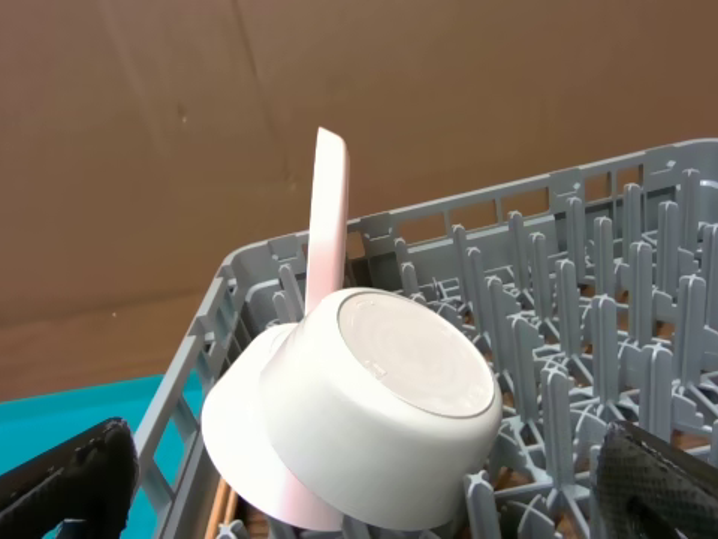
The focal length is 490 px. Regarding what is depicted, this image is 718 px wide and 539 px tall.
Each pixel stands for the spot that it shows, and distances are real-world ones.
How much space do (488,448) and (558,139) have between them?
439 millimetres

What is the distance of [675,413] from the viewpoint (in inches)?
10.84

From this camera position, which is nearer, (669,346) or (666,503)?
(666,503)

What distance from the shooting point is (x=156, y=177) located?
60.5cm

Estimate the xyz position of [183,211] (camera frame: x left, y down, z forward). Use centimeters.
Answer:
(22.4, -7.4, 62.2)

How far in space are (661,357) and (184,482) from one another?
0.852ft

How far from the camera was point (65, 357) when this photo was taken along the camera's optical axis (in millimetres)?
590

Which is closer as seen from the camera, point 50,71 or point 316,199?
point 316,199

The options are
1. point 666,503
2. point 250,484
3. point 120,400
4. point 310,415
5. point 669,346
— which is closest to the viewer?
point 666,503

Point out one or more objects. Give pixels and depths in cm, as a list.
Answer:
- bowl [370, 399]: 18.8 cm

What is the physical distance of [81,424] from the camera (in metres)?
0.446

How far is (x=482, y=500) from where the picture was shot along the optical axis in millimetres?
192

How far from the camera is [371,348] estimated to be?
20.8 cm

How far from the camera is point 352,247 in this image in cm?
48.0

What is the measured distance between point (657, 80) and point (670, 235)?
23.1cm

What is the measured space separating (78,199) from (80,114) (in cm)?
11.1

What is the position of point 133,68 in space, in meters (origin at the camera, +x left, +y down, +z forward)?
(0.255, -0.228, 0.549)

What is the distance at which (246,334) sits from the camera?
448 millimetres
